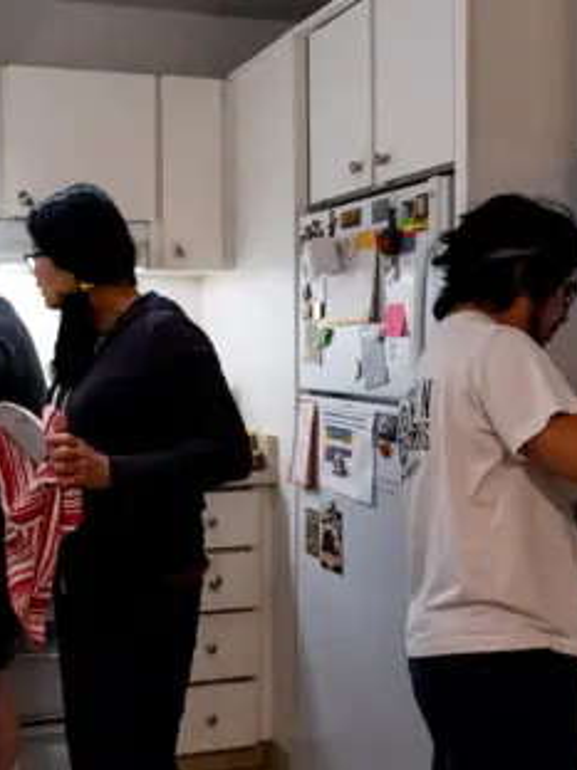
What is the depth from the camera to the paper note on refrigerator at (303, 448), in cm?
292.6
